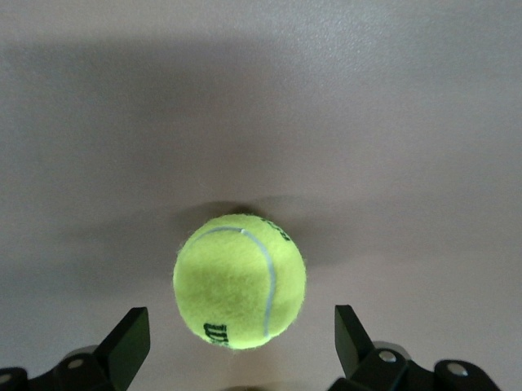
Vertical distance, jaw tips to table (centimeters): 3.9
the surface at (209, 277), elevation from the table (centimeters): 5.0
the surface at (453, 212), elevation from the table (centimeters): 0.0
